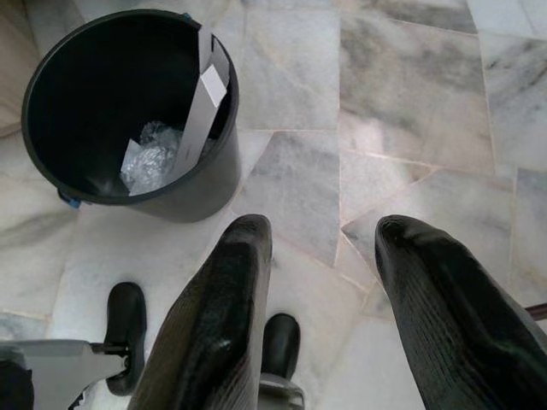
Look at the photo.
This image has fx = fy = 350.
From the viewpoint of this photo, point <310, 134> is 71.7 cm away.
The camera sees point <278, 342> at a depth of 59.1 cm.
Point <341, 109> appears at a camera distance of 73.0 cm.
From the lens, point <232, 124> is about 42.5 cm away.
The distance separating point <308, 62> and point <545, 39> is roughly 52.0 cm.
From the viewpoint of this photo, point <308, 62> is 75.6 cm away.
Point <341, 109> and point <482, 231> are 36.9 cm apart.
